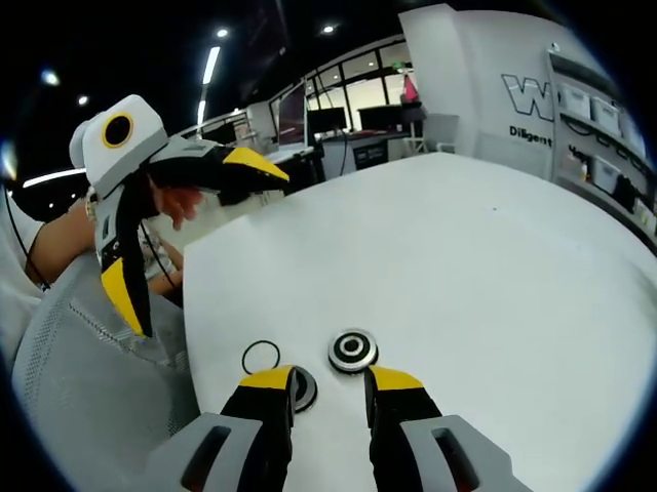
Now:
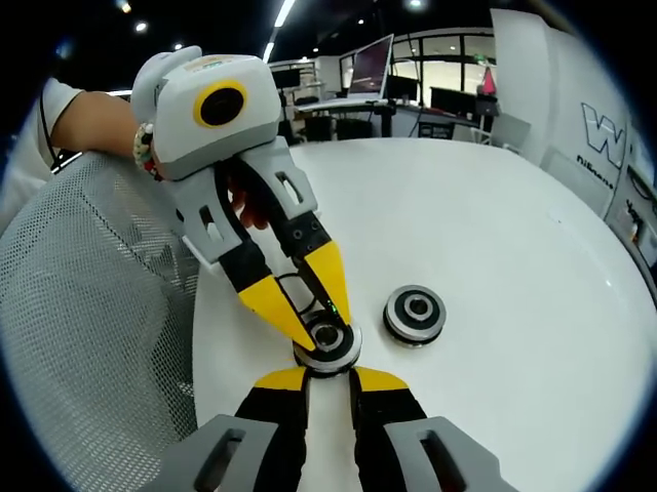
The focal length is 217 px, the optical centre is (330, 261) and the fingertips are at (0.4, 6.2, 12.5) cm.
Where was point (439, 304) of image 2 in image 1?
[369, 338]
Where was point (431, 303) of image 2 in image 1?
[361, 340]
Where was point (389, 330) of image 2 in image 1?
[335, 368]
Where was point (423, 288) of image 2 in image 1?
[354, 329]
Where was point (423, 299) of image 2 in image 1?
[354, 339]
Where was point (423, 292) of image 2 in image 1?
[354, 333]
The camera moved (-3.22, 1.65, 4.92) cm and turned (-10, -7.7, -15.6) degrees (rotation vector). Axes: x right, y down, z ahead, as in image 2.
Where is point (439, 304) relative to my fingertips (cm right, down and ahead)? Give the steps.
In image 1: (369, 338)
Lens distortion: too large to triangulate
Depth by eye ≈ 13.2 cm
Right of the camera ≈ 7.4 cm
Down from the camera ≈ 3.0 cm
Offset = (right, down, depth) - fingertips = (7.4, 3.0, 13.2) - (0.4, 6.2, 12.5) = (7.0, -3.2, 0.7) cm
If I closed now, would that point be between the fingertips? no
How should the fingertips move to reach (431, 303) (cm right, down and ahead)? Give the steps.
In image 1: (361, 340)
Lens distortion: too large to triangulate
Depth by eye ≈ 13.1 cm
Right of the camera ≈ 6.7 cm
Down from the camera ≈ 2.8 cm
Offset = (right, down, depth) - fingertips = (6.7, 2.8, 13.1) - (0.4, 6.2, 12.5) = (6.3, -3.4, 0.6) cm
If I closed now, would that point be between the fingertips? no
